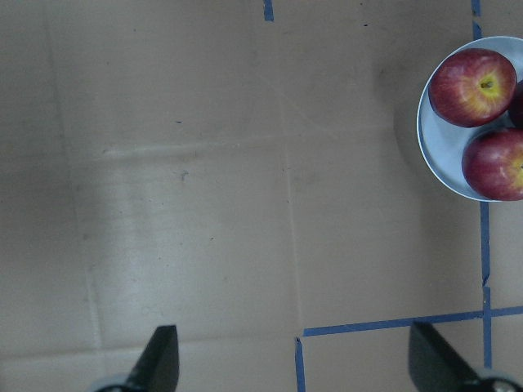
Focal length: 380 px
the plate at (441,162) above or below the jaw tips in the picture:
above
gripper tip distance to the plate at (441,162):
353 mm
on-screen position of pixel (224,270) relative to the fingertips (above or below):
above
